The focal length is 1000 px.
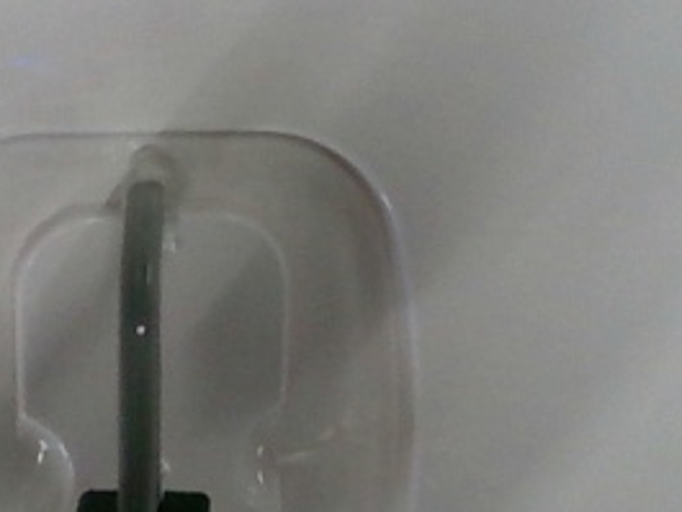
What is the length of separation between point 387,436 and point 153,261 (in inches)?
2.37

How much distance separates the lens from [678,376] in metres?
0.199

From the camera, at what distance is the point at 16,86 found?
0.165 m

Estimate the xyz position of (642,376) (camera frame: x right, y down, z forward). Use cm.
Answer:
(5.5, 2.2, 19.8)

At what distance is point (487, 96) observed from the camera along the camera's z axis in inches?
7.18

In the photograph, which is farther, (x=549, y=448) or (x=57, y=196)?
(x=549, y=448)

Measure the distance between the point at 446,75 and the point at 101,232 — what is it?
0.067 meters

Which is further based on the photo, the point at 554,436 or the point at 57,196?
the point at 554,436

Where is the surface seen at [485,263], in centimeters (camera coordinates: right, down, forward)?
(2.6, 0.1, 18.9)

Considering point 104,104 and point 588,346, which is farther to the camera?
point 588,346

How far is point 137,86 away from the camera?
0.562ft

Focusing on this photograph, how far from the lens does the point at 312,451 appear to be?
0.191 metres

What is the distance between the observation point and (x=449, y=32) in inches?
7.02

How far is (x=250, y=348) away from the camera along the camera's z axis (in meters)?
0.186

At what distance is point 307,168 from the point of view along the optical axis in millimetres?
182

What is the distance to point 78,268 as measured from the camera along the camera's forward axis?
6.85 inches

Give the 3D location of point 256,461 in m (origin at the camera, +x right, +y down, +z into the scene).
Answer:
(-0.016, 0.038, 0.190)

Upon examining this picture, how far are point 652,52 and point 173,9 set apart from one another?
0.282 ft

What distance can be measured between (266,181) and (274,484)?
0.057 metres

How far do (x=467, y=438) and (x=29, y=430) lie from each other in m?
0.081

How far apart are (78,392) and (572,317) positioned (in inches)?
3.63
